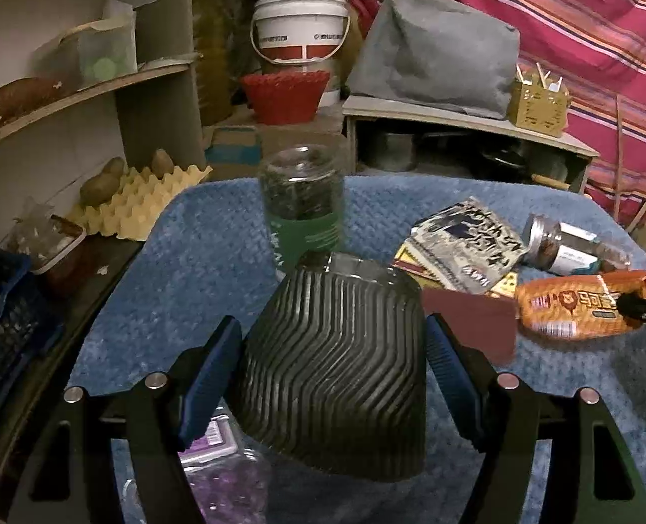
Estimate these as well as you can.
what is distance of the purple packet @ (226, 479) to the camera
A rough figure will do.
~14 centimeters

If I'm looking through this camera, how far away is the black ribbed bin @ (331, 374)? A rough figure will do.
~9 centimeters

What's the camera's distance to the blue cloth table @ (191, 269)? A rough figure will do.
~30 centimeters

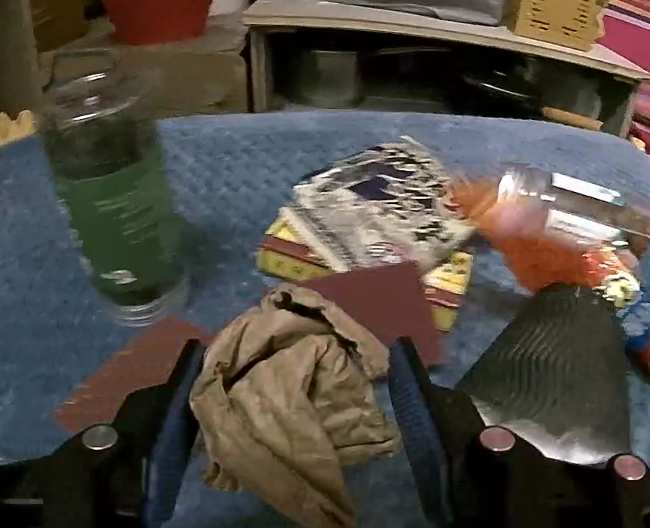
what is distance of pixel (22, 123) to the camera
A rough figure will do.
~59 centimeters

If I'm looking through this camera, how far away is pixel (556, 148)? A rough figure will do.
~42 centimeters

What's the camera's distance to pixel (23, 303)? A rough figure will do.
~24 centimeters

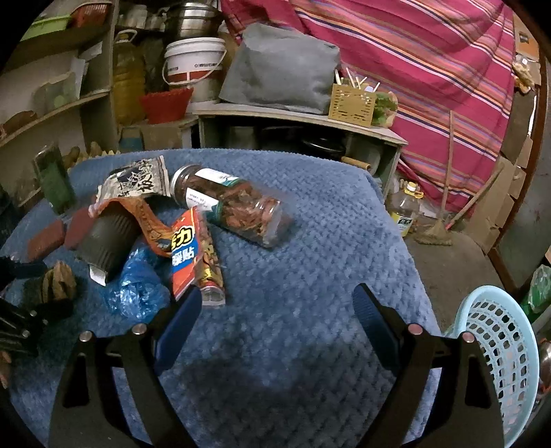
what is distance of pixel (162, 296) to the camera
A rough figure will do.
~13 centimeters

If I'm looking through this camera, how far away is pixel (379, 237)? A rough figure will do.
~23 centimeters

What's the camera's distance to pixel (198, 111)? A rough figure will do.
~68 centimeters

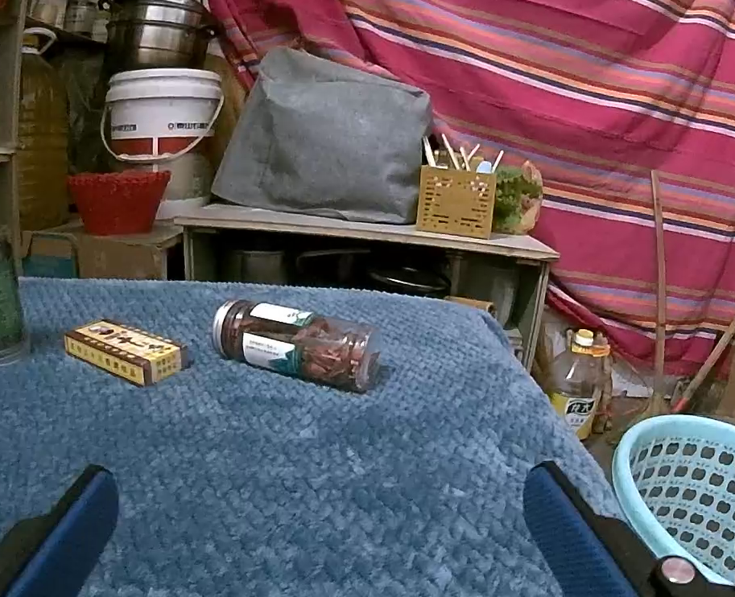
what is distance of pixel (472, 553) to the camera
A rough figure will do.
~24 centimeters

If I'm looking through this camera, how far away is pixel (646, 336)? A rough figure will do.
~140 centimeters

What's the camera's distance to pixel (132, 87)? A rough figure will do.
~101 centimeters

